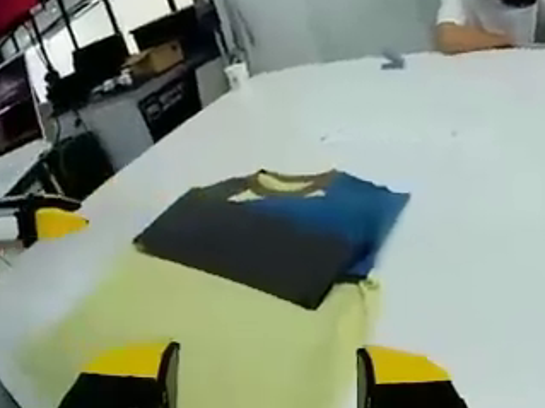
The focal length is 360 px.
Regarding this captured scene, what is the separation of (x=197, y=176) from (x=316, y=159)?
0.22 meters

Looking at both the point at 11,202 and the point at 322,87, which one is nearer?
the point at 11,202

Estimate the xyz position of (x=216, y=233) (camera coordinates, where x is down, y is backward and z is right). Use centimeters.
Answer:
(3.9, -47.0, -7.4)

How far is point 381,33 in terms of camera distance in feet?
8.06

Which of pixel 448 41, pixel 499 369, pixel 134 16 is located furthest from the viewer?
pixel 134 16

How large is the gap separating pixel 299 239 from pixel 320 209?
5.9 cm

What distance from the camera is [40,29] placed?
171.12 inches

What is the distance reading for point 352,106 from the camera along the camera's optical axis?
740 mm

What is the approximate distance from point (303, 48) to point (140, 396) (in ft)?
9.20

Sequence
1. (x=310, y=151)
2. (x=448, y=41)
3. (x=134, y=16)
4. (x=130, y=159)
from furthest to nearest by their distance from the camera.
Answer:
(x=134, y=16)
(x=130, y=159)
(x=448, y=41)
(x=310, y=151)

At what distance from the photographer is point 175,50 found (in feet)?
7.90

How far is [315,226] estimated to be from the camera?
0.42 meters

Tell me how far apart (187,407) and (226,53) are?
2.72m

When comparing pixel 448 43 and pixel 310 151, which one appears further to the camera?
pixel 448 43

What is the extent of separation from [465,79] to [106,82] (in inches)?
94.50

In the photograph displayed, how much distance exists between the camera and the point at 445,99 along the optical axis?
643 mm

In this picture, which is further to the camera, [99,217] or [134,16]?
[134,16]

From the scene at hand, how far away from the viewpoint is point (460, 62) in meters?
0.83

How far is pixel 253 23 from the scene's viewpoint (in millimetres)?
2567

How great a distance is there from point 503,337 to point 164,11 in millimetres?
4245

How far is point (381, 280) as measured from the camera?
331mm

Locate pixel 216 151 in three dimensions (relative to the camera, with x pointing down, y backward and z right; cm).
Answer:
(-10.9, -73.8, -11.7)

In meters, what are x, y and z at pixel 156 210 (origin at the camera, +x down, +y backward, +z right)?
(0.013, -0.583, -0.194)
